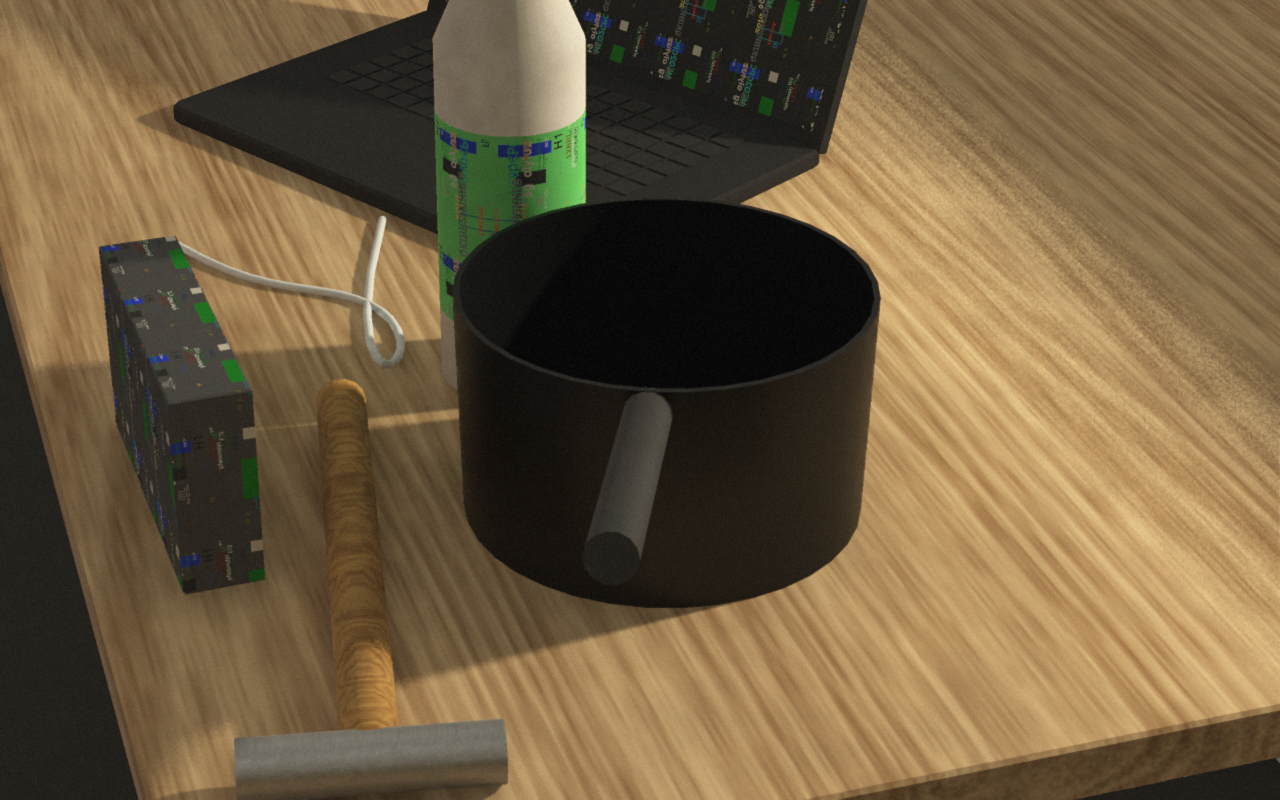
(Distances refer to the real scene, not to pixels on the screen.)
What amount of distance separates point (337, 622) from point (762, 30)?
62.7 cm

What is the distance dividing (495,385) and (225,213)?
1.407 feet

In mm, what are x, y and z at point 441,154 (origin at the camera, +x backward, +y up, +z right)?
(-1326, 123, -100)

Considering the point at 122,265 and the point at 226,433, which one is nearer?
the point at 226,433

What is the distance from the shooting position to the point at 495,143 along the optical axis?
51.22 inches

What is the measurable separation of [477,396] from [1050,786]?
0.311 meters

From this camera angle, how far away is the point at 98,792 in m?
2.330

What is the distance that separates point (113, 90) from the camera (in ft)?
5.660

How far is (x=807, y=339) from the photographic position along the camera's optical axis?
1.320 meters

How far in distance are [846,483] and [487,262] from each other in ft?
0.674

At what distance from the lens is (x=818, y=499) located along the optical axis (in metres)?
1.214

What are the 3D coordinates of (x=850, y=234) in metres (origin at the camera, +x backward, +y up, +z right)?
(-1.552, 0.097, 0.124)

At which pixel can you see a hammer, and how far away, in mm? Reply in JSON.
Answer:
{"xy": [362, 658], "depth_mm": 1127}

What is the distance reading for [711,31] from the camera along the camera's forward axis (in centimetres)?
167.5

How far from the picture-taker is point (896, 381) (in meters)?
1.397

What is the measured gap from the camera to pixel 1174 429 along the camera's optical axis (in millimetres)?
1357

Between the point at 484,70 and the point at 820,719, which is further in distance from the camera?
the point at 484,70

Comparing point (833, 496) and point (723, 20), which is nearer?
point (833, 496)
